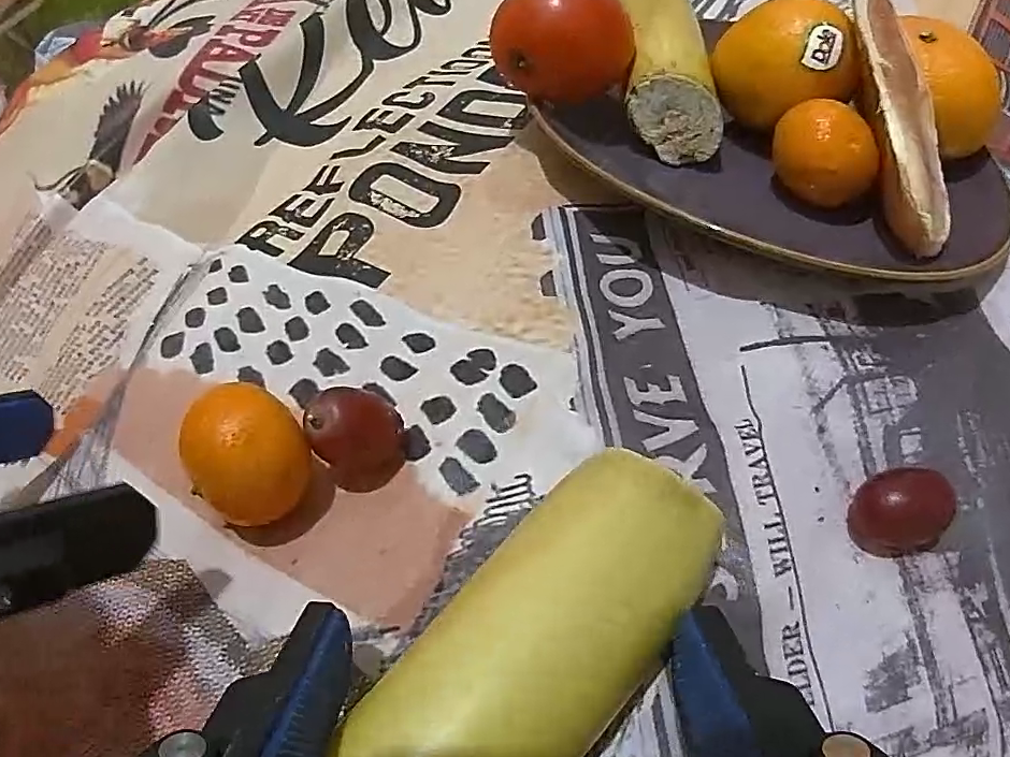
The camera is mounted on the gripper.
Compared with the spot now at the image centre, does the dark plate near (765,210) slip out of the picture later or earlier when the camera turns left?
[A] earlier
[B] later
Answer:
[A]
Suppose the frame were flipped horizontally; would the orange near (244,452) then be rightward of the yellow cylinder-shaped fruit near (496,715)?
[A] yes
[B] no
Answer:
[A]
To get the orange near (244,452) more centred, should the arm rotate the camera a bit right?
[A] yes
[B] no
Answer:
[B]
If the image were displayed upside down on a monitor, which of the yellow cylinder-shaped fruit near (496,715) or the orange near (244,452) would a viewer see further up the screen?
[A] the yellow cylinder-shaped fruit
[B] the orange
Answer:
[A]
